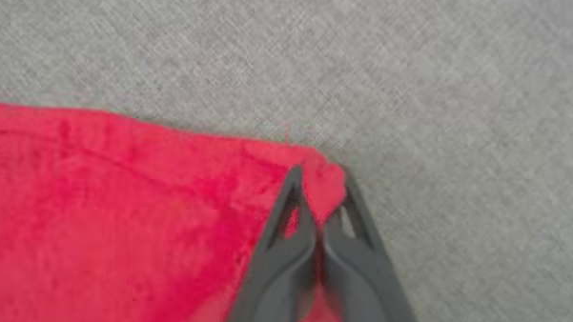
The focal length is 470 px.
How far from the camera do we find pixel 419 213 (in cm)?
17.2

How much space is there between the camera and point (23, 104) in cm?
16.5

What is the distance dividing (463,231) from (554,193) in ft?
0.135

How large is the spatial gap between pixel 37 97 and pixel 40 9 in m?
0.032

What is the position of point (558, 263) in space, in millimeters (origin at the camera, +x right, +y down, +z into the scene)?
(106, 40, 177)

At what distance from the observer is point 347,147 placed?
171mm

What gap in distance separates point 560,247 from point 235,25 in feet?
0.497

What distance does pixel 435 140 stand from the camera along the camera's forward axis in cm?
17.4

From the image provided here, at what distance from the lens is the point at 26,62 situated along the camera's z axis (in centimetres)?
16.6

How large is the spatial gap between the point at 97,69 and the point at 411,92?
0.114 m

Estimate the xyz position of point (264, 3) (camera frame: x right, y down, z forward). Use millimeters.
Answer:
(-8, -59, 172)

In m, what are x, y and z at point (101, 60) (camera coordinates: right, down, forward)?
(-0.065, -0.036, 0.167)

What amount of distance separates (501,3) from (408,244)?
10.4 cm

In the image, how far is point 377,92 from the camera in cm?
17.3

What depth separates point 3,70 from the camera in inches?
6.50

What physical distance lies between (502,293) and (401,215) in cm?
5.0

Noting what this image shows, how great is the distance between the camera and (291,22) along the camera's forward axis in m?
0.172

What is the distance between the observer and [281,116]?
6.68 inches
